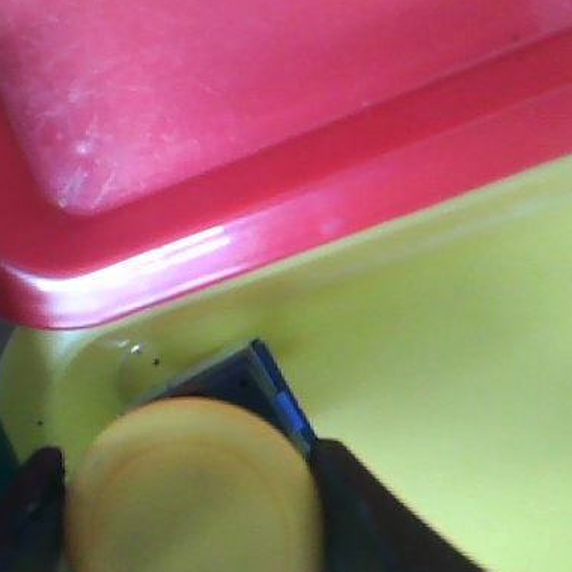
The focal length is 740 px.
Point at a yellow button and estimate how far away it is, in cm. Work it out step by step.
Location: (193, 517)
Edge pixels: (66, 527), (321, 527)
Span in pixels = 321 − 66 = 255 px
True span ≈ 3.5 cm
Depth = focal length × true span / span in pixels = 740 × 3.5 / 255 = 10.2 cm
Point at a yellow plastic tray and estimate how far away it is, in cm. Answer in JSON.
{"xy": [477, 340], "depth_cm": 18.6}
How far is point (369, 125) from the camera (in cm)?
16.7
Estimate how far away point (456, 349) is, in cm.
18.7
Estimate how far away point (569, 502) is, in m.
0.191
